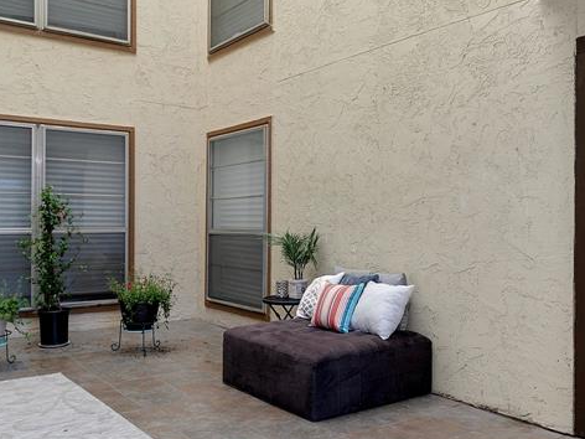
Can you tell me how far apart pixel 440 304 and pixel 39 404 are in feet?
8.81

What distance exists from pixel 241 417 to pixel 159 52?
4573 mm

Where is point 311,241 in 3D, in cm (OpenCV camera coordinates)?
(17, 19, 527)

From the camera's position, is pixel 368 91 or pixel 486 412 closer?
pixel 486 412

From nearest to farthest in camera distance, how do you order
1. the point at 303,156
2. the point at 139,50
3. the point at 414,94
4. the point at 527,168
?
the point at 527,168
the point at 414,94
the point at 303,156
the point at 139,50

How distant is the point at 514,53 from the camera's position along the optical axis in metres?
3.64

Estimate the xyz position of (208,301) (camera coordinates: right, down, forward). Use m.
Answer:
(-0.94, 0.93, 6.89)

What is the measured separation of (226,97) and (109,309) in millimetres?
2604

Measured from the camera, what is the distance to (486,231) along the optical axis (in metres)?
3.80

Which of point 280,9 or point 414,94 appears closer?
point 414,94

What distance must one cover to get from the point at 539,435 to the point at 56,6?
5858 mm

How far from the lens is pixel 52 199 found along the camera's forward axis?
5.95 metres

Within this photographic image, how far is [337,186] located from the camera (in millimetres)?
5081

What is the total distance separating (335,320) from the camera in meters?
4.16

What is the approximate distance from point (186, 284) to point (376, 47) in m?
3.63

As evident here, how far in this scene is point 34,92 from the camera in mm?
6125

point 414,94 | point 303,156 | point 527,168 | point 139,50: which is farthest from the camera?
point 139,50

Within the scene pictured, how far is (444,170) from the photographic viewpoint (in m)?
4.10

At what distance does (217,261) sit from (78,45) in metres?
2.69

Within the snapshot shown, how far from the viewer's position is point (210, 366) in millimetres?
4846

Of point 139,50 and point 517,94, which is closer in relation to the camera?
point 517,94

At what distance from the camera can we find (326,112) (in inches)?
204

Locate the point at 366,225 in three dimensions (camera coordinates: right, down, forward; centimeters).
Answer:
(59, 4, 480)
